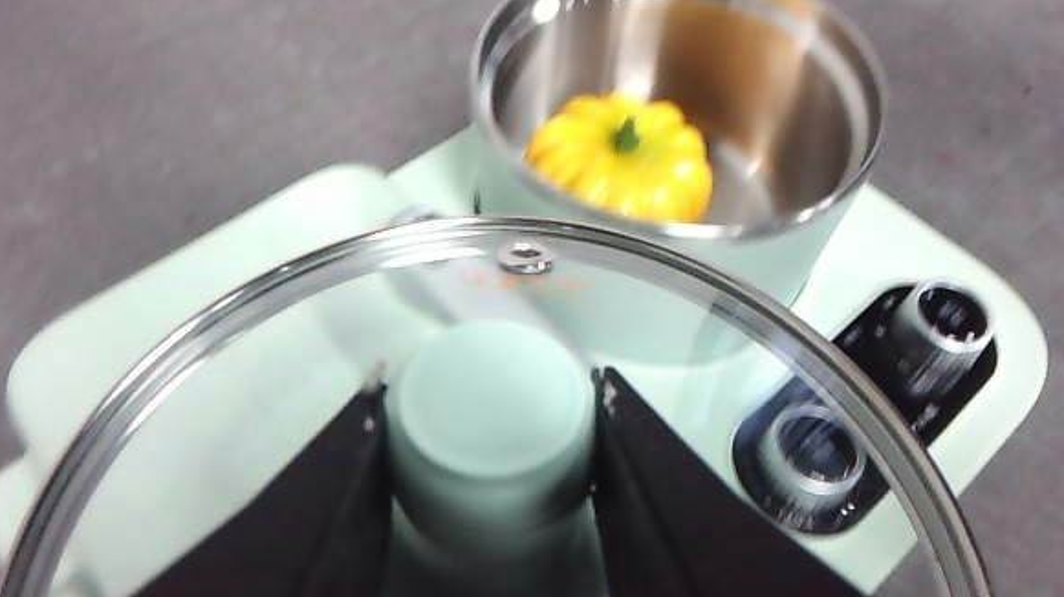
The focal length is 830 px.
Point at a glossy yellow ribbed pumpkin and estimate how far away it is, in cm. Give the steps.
Pixel: (627, 154)
Edge pixels: (532, 139), (710, 170)
Span in pixels = √((710 - 532)² + (170 - 139)²) = 181 px
Physical span ≈ 7.5 cm
Distance = focal length · physical span / span in pixels = 830 · 7.5 / 181 = 34.4 cm
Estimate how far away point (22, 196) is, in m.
0.462
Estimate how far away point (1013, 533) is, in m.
0.349
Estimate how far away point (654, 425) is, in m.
0.100
